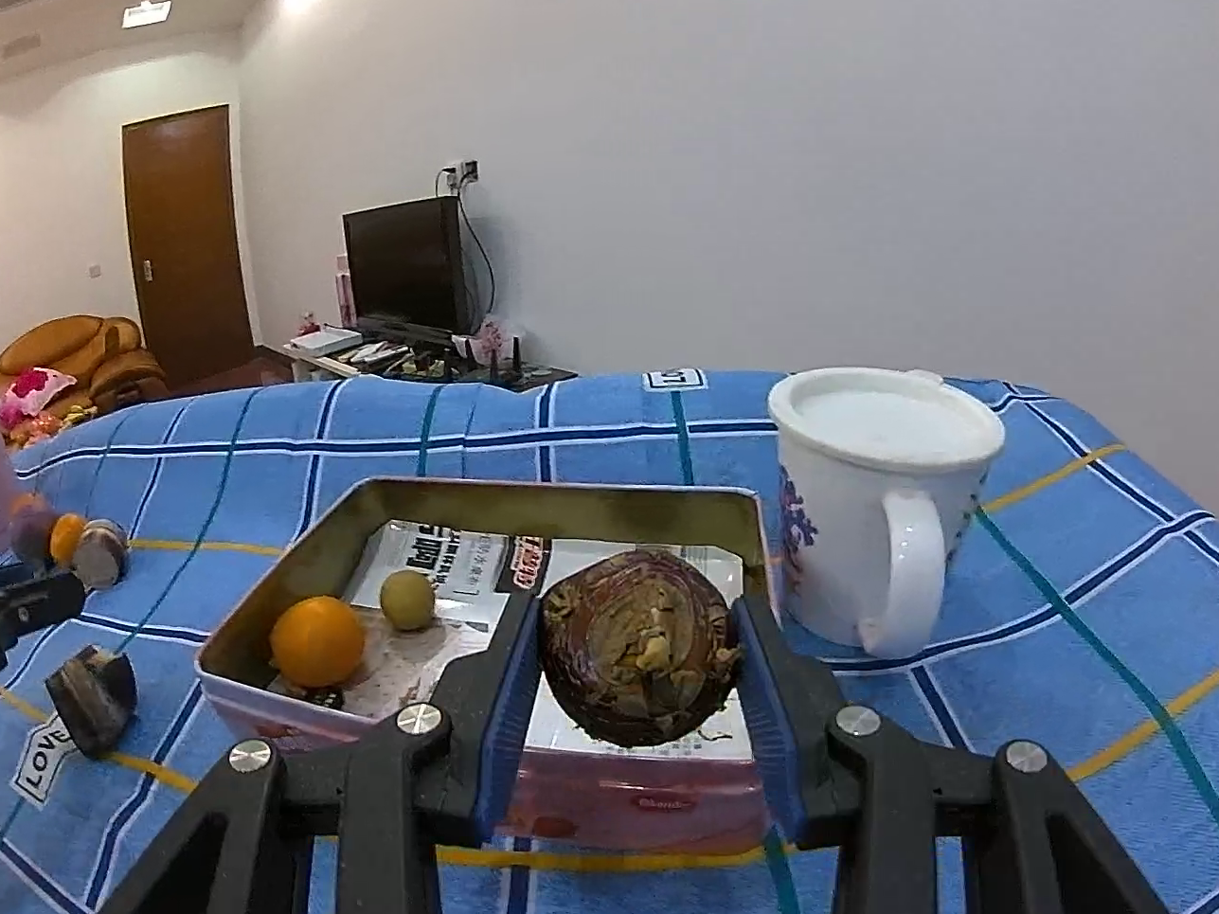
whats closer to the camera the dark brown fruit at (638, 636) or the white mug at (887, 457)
The nearer one is the dark brown fruit.
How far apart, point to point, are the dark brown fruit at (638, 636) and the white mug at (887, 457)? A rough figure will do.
It's about 121 millimeters.
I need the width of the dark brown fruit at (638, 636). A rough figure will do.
I'd estimate 37 millimeters.
